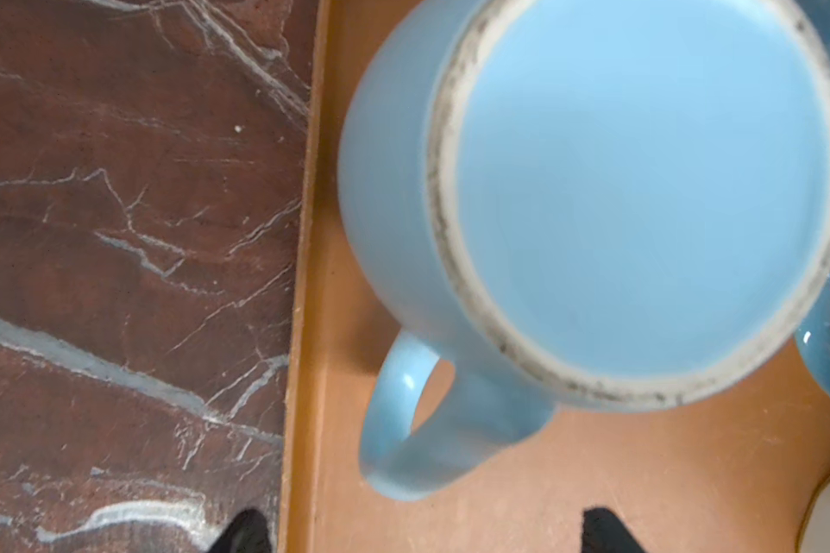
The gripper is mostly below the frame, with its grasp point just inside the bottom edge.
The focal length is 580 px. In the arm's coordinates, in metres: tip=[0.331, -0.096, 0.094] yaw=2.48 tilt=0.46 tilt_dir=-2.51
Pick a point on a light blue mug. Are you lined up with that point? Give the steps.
Light blue mug: pixel (631, 164)
Spot straight below the gripper: (406, 485)
Error right in the picture ≈ 0.024 m
Error up in the picture ≈ 0.057 m
Picture right, in the arm's axes = (cos(yaw), sin(yaw)) = (cos(2.48), sin(2.48)) = (-0.789, 0.614)
Picture up, in the arm's axes = (-sin(yaw), cos(yaw)) = (-0.614, -0.789)
Move = error right × picture right + error up × picture up = 0.024 × (-0.789, 0.614) + 0.057 × (-0.614, -0.789) = (-0.054, -0.030) m
New position = tip + move = (0.331, -0.096) + (-0.054, -0.030) = (0.277, -0.126) m
Length of the move = √((-0.054)² + (-0.030)²) = 0.062 m
Lined up (within 0.02 m)? 0.062 ≥ 0.02, so no
